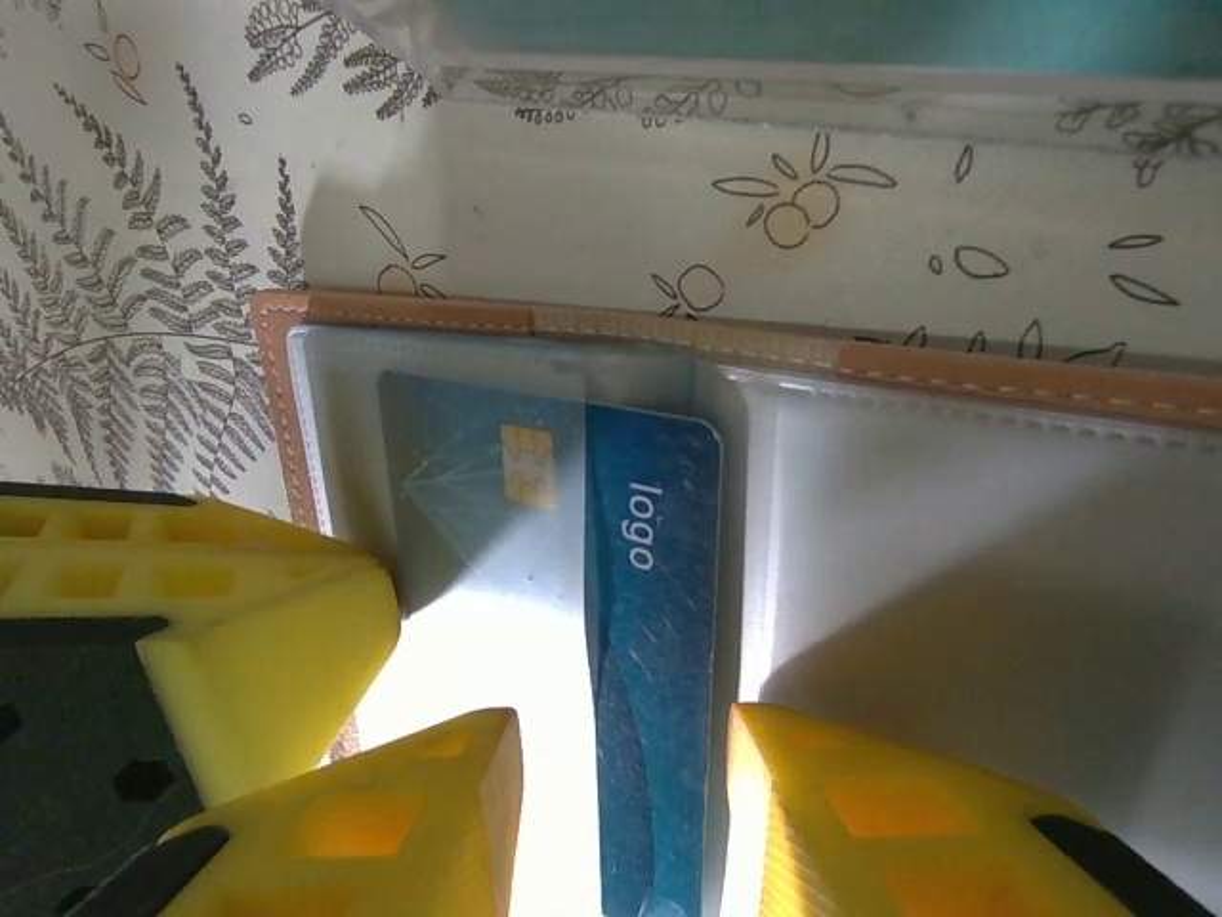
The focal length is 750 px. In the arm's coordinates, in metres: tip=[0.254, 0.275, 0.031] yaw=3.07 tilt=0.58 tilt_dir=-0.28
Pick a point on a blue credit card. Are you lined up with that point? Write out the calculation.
Blue credit card: at (650, 631)
Going straight down, the gripper lands at: (671, 692)
Error right in the picture ~ -0.004 m
Error up in the picture ~ 0.009 m
Picture right, in the arm's axes = (cos(yaw), sin(yaw)) = (cos(3.07), sin(3.07)) = (-0.997, 0.072)
Picture up, in the arm's axes = (-sin(yaw), cos(yaw)) = (-0.072, -0.997)
Move = error right * picture right + error up * picture up = -0.004 * (-0.997, 0.072) + 0.009 * (-0.072, -0.997) = (0.003, -0.009) m
Goal = tip + move = (0.254, 0.275) + (0.003, -0.009) = (0.257, 0.266) m
Length of the move = sqrt(0.003**2 + (-0.009)**2) = 0.009 m
Lined up (within 0.02 m)? 0.009 < 0.02, so yes
